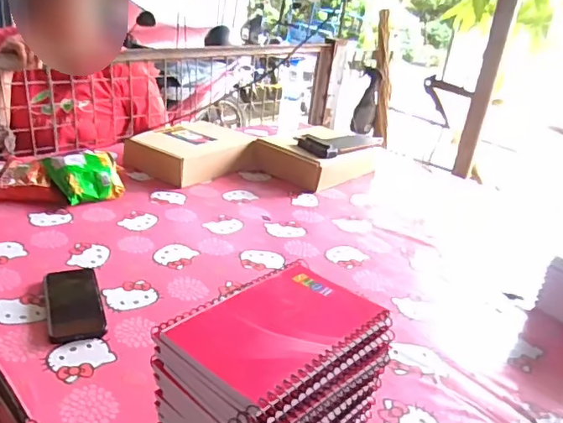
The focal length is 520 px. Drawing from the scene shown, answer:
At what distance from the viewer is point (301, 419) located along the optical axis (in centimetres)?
29.5

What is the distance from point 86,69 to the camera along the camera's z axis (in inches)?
53.74

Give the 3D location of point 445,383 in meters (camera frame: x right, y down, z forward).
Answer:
(0.214, 0.227, 0.691)

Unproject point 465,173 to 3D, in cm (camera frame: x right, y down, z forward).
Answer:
(59.1, -12.0, 175.5)

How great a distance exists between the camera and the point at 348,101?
2129 mm

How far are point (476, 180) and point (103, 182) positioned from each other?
1.62m

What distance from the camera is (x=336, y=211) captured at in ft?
3.83

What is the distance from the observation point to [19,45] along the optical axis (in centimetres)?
118.3

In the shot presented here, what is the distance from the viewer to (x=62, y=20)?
1281 mm

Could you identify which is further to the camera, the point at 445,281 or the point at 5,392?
the point at 445,281

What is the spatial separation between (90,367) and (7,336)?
131 millimetres

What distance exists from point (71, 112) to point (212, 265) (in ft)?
2.44

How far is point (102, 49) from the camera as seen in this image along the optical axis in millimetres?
1411

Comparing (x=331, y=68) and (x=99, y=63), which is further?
(x=331, y=68)

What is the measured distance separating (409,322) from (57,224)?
25.91 inches

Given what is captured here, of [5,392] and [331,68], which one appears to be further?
[331,68]

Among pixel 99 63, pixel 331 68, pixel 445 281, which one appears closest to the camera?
pixel 445 281

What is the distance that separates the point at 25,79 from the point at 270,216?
713mm

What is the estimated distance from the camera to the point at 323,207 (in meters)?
1.18

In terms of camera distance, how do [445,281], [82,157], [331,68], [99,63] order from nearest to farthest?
[445,281] < [82,157] < [99,63] < [331,68]

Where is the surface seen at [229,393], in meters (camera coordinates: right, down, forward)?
(-0.028, 0.096, 0.270)

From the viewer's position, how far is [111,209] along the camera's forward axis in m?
1.04

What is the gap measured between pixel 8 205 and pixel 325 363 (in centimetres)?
92.6
